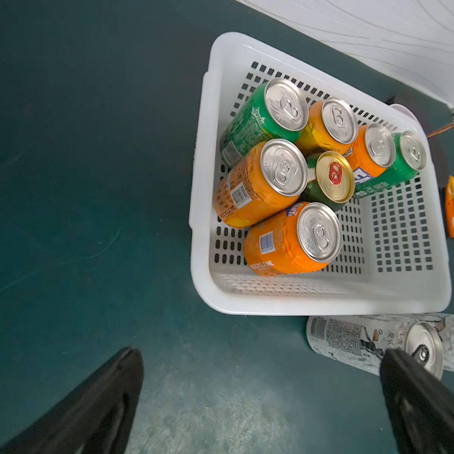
(1) Which thirds line could the white-silver can at x=353, y=339 reach without crossing the centre of the frame: left or right?
Solution: Right
(2) Looking at the front of a transparency of this image, is the green can at x=272, y=115 on the left or right of the white-silver can at x=353, y=339?
Solution: Left
